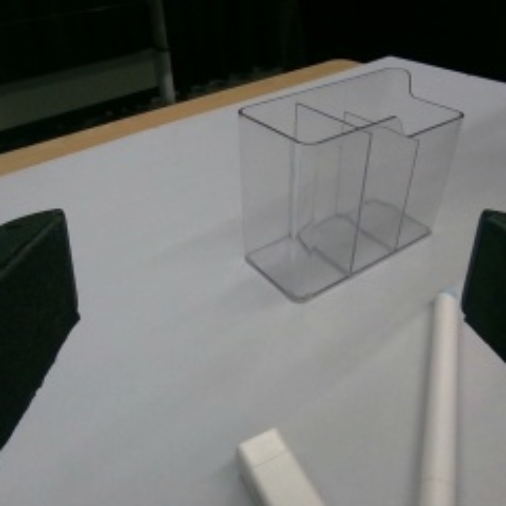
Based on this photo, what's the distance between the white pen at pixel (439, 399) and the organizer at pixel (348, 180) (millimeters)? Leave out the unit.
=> 115
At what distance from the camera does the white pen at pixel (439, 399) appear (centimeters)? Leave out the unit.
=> 20.7
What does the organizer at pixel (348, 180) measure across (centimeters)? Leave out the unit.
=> 13.5
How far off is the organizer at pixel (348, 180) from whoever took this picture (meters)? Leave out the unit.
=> 0.242
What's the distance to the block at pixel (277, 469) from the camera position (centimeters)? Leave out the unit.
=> 17.6
